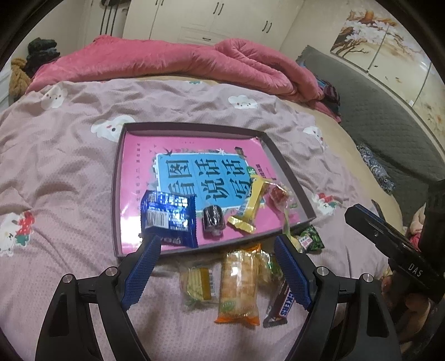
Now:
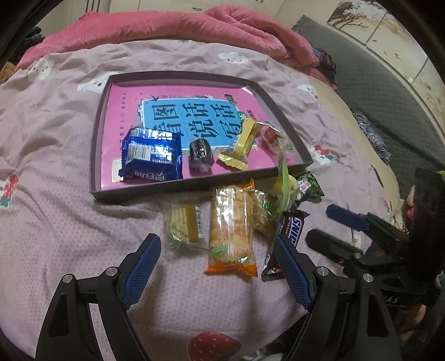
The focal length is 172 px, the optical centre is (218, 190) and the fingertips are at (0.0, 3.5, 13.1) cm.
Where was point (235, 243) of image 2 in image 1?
[242, 300]
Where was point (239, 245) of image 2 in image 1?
[245, 302]
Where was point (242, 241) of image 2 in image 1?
[248, 299]
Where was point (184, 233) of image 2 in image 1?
[199, 293]
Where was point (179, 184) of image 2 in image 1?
[195, 251]
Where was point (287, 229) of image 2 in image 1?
[286, 290]
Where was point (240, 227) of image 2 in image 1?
[247, 287]
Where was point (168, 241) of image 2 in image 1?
[184, 297]
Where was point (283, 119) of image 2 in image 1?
[290, 173]
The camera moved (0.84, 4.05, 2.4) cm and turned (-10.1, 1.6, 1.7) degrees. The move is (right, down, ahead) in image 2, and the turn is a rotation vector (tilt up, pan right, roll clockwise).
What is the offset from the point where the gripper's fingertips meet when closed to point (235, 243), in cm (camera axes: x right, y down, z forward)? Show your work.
In image 1: (242, 300)
Lens distortion: too large to triangulate
Estimated depth ≈ 15.1 cm
Right of the camera = (x - centre x) * depth / focal length = (235 - 218) * 15.1 / 172 = 1.5 cm
Down from the camera = (y - centre y) * depth / focal length = (243 - 190) * 15.1 / 172 = 4.7 cm
From the fingertips = (right, down, depth) - fingertips = (1.5, 4.7, 15.1) - (0.0, 3.5, 13.1) = (1.5, 1.2, 2.0) cm
Is that point where the fingertips would close? no
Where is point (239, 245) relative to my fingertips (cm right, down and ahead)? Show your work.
In image 1: (245, 302)
Lens distortion: too large to triangulate
Estimated depth ≈ 15.1 cm
Right of the camera ≈ 1.9 cm
Down from the camera ≈ 5.1 cm
From the fingertips = (right, down, depth) - fingertips = (1.9, 5.1, 15.1) - (0.0, 3.5, 13.1) = (1.9, 1.6, 2.0) cm
Is that point where the fingertips would close? no
